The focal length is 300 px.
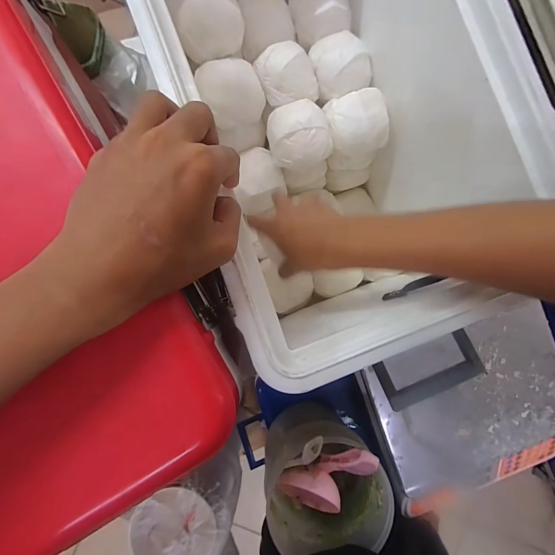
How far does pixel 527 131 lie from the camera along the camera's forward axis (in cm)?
26.5

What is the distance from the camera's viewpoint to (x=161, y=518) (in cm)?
45.3

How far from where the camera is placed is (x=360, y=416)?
578 mm

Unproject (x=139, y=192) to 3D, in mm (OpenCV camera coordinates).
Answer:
(-69, -43, 150)

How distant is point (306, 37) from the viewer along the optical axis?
409 millimetres

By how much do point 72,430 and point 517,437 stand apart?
0.62m

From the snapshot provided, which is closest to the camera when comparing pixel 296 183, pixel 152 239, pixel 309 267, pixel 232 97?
pixel 152 239

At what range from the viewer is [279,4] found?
0.40 metres

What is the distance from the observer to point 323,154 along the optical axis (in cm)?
40.5

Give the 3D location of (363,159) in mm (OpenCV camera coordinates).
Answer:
(129, -177, 441)

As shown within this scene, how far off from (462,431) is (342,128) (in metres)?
0.50

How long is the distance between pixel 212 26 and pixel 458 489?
0.76 meters

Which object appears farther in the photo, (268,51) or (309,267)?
(268,51)

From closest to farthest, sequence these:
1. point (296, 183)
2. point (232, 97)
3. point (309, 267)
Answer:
point (309, 267), point (232, 97), point (296, 183)

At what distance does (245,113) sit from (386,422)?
0.50m

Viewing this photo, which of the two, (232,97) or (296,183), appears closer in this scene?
(232,97)

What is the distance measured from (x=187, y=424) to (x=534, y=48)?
0.42 m

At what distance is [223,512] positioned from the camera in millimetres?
452

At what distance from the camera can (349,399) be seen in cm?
58.5

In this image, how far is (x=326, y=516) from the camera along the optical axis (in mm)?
462

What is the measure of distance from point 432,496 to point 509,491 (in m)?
0.14

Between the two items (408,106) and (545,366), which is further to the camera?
(545,366)

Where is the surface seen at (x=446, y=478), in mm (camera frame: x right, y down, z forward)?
(276, 328, 479)
